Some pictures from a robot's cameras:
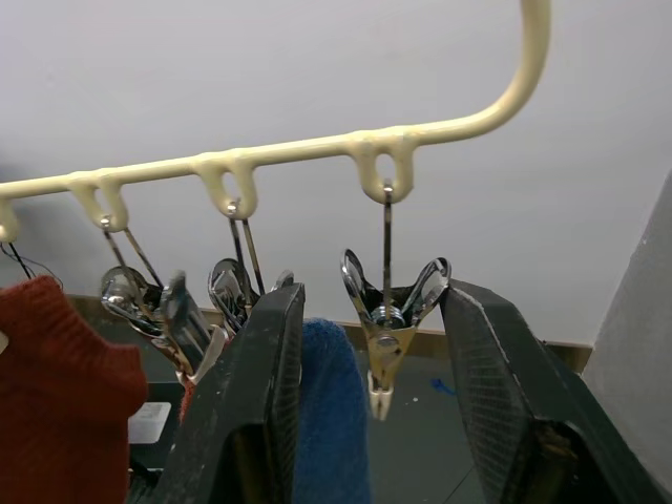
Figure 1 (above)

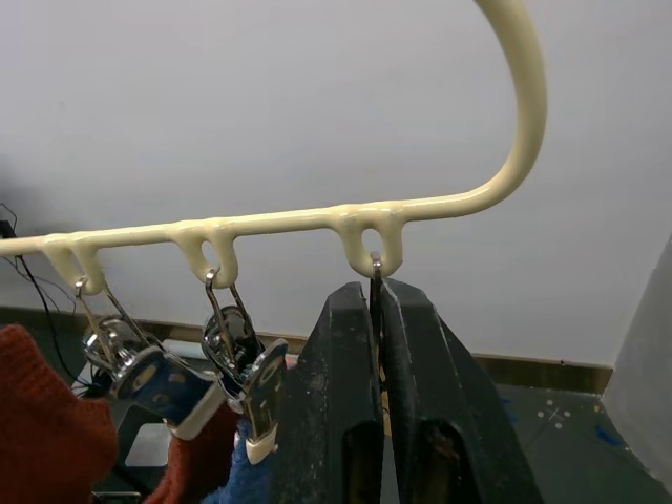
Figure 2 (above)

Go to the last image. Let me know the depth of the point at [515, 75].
Looks like 8.0 centimetres.
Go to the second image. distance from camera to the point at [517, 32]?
7.3 centimetres or so.
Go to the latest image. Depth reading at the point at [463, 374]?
That's 6.7 centimetres.
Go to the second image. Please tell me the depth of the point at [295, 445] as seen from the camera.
Around 5.9 centimetres.
